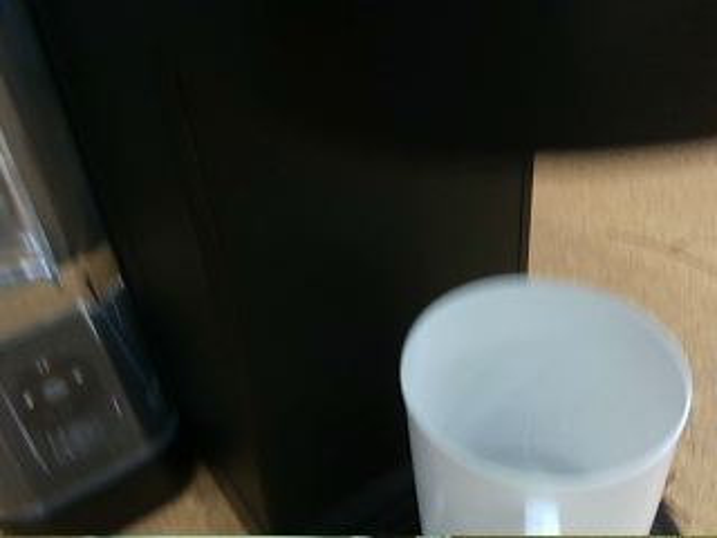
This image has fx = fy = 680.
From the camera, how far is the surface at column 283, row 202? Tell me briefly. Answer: About 17.4 centimeters.
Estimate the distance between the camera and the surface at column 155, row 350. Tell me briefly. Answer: It's roughly 26.8 centimeters from the lens.
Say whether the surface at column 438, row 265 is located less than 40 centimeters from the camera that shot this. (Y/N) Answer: Y
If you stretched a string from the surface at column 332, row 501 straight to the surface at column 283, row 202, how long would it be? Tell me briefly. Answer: Roughly 12.0 centimeters.
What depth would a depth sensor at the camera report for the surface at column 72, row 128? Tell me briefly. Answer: Maybe 21.2 centimeters.
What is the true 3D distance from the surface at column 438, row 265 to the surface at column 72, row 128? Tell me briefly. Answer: I get 12.1 centimeters.
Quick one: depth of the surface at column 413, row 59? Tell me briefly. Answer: 8.5 centimeters from the camera.
